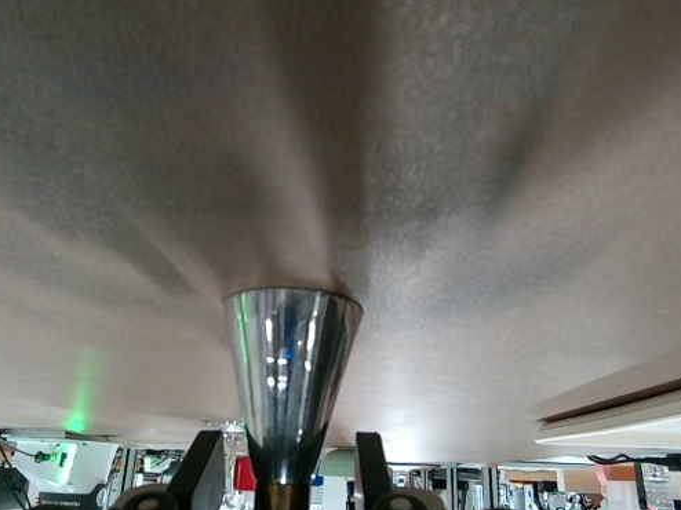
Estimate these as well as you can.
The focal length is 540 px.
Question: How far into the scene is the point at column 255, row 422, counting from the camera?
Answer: The estimated depth of the point at column 255, row 422 from the camera is 14.5 cm.

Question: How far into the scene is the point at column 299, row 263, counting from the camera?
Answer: The estimated depth of the point at column 299, row 263 from the camera is 12.2 cm.

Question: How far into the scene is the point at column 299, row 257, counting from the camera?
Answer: The estimated depth of the point at column 299, row 257 from the camera is 11.8 cm.

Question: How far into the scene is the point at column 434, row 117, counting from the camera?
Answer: The estimated depth of the point at column 434, row 117 from the camera is 7.2 cm.

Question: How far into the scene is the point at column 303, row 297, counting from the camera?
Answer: The estimated depth of the point at column 303, row 297 from the camera is 13.7 cm.

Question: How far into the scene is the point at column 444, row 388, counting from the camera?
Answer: The estimated depth of the point at column 444, row 388 from the camera is 28.4 cm.

